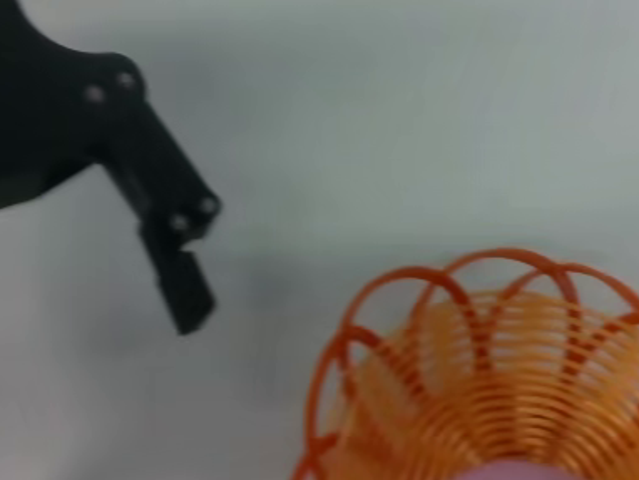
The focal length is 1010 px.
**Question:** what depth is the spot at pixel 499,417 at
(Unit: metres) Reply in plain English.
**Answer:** The z-distance from the camera to the spot at pixel 499,417 is 0.294 m.

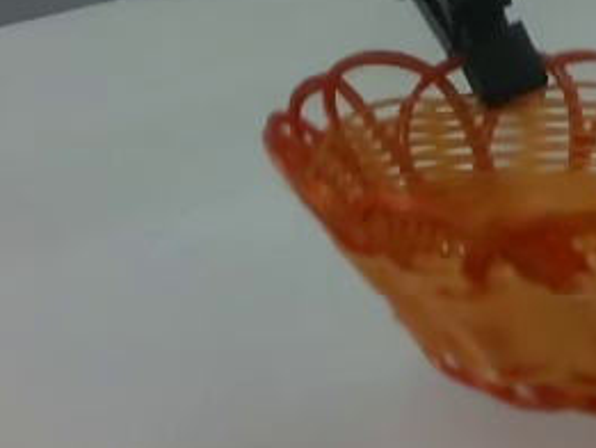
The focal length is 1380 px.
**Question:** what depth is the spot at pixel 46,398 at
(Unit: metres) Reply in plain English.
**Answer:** The z-distance from the camera to the spot at pixel 46,398 is 0.432 m.

